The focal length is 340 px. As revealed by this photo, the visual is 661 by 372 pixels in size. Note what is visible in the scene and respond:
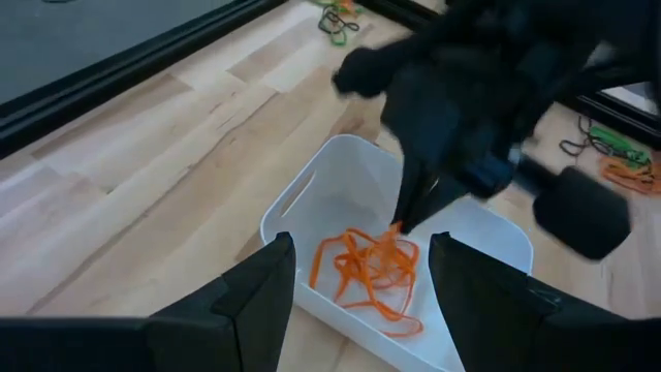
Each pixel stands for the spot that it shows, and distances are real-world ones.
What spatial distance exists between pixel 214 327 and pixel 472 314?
0.195 ft

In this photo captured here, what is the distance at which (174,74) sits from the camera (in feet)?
1.364

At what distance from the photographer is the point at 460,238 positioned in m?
0.313

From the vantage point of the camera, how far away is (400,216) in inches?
9.55

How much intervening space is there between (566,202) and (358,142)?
17.4 centimetres

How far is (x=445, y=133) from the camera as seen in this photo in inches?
5.57

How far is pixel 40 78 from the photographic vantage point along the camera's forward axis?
58.11 inches

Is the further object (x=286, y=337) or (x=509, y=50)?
(x=286, y=337)

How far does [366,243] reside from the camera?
0.329m

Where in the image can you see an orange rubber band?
(392, 235)

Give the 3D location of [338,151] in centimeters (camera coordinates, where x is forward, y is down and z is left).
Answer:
(30.7, -3.5, -0.4)

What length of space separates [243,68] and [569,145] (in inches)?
19.87

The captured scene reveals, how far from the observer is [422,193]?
23.2 centimetres

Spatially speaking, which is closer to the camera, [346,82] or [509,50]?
[509,50]

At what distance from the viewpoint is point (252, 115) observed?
1.330ft

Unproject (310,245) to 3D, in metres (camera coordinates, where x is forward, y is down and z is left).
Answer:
(0.318, 0.053, 0.022)

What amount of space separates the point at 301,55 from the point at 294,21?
3.79 inches

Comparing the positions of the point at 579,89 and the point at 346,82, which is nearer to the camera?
the point at 346,82
